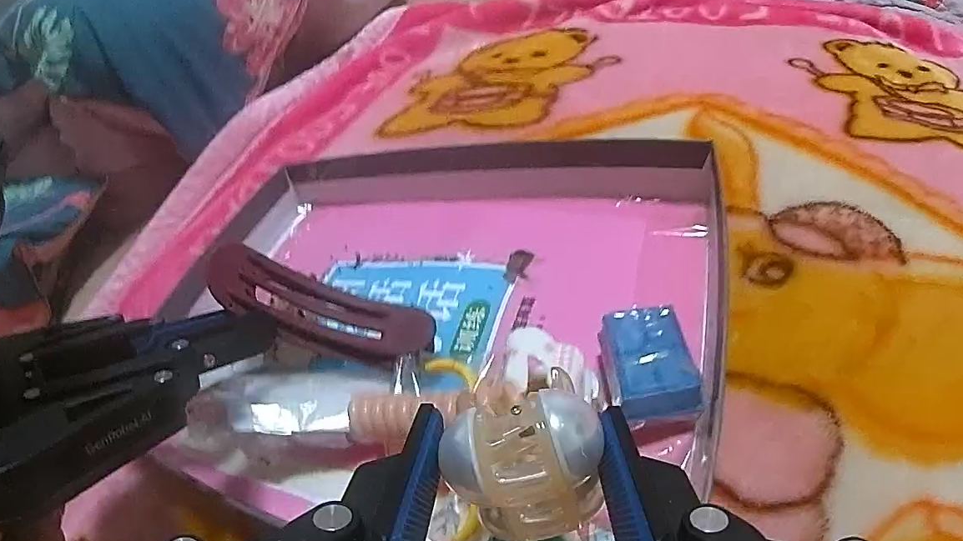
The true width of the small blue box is 3.3 cm.
